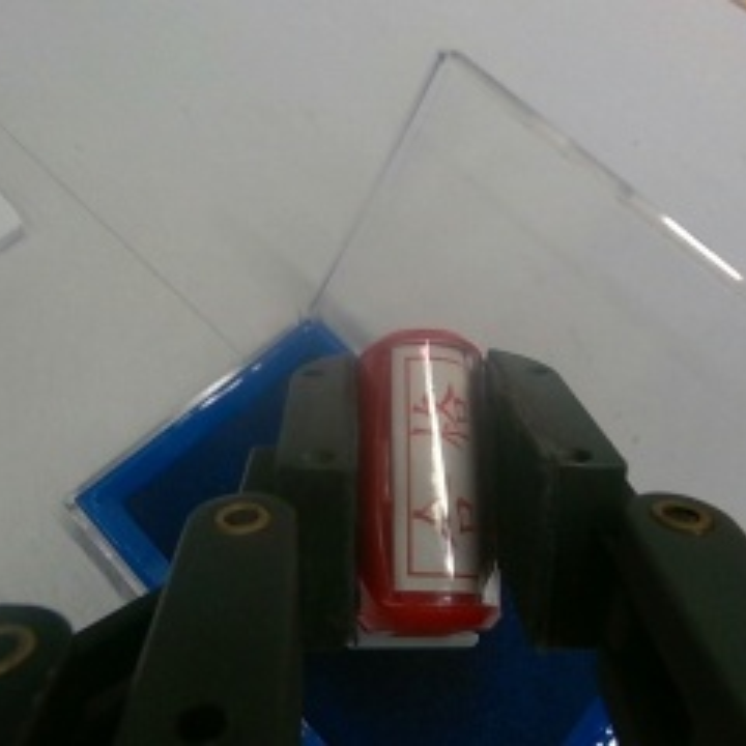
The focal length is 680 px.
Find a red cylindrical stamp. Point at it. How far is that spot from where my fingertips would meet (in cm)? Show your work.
Where the fingertips would meet: pixel (412, 411), depth ≈ 11.2 cm
Red cylindrical stamp: pixel (427, 564), depth ≈ 8.3 cm
Forward = object depth − fingertip depth = 8.3 − 11.2 = -2.9 cm
Right of the fingertips ≈ 0.0 cm
Down from the fingertips ≈ 1.7 cm
Distance = √(forward² + right² + down²) = √((-2.9)² + 0.0² + 1.7²) = 3.4 cm
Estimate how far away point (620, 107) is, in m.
0.283
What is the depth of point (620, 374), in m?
0.226
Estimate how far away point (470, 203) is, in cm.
18.7
